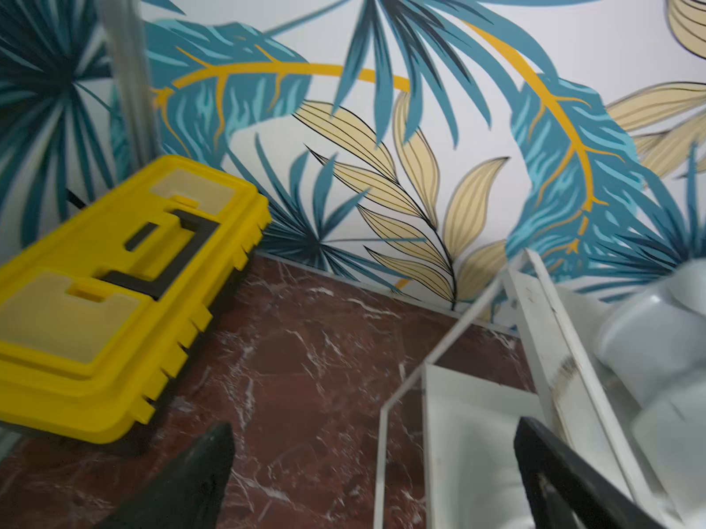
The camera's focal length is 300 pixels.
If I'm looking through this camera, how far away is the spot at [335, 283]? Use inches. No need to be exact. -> 25 inches
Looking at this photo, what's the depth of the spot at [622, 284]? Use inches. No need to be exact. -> 24 inches
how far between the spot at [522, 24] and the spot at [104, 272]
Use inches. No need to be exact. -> 22 inches
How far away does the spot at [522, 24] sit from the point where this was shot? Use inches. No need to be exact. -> 14 inches
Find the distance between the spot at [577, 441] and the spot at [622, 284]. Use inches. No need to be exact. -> 25 inches
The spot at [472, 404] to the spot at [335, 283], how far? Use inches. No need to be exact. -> 14 inches
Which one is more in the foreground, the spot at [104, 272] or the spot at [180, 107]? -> the spot at [104, 272]
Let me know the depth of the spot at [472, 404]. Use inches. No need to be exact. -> 14 inches
